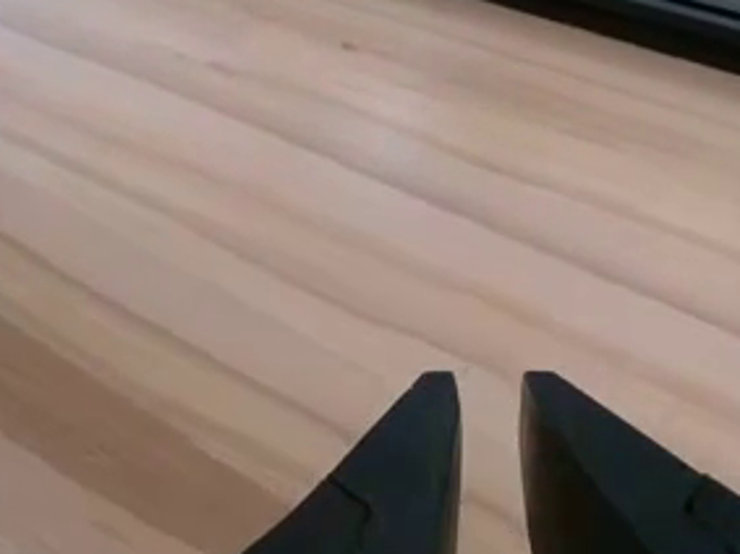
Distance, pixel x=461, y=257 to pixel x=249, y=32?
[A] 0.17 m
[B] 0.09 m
A
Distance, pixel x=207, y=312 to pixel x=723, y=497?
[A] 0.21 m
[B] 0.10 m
A
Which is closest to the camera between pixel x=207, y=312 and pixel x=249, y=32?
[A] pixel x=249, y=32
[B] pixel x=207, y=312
B
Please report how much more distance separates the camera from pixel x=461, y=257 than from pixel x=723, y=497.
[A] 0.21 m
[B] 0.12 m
A
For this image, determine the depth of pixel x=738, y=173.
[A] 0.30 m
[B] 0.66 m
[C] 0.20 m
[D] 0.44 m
A
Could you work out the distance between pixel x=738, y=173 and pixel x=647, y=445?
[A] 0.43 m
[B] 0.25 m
B
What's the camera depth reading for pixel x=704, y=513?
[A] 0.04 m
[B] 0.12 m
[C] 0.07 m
C
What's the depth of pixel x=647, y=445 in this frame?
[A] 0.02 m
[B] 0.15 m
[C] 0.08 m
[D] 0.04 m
C
